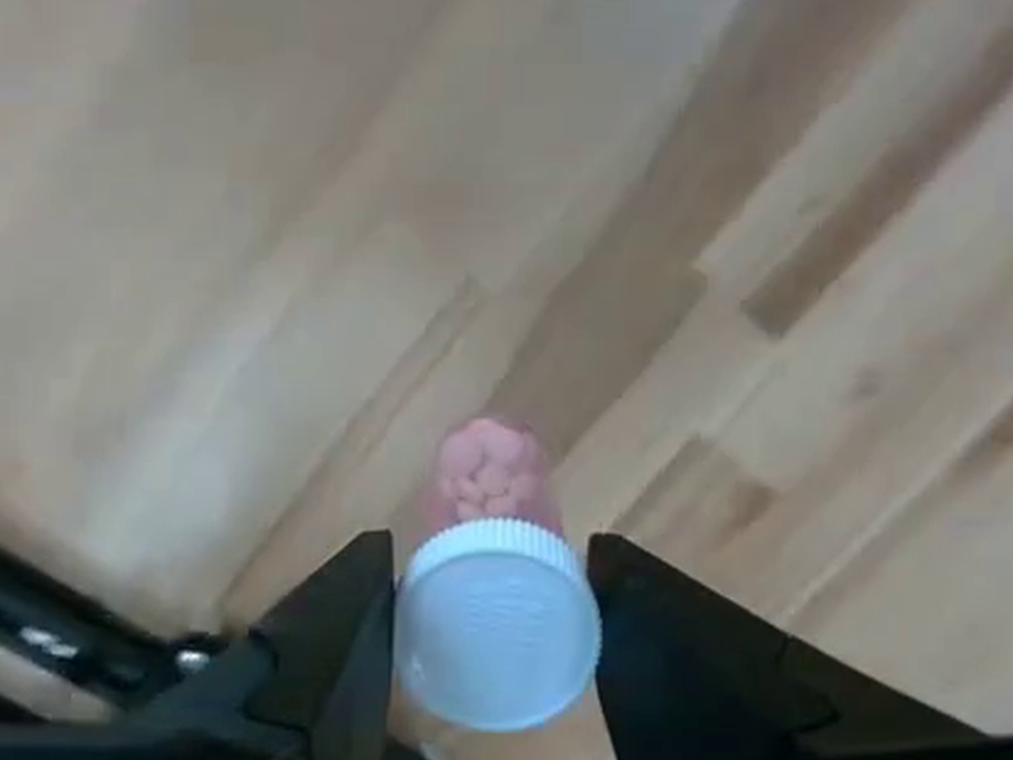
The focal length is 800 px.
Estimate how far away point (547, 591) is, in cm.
9.4
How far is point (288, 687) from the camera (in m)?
0.063
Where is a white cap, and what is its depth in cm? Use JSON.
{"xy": [500, 616], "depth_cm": 9.6}
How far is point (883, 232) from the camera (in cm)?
26.6
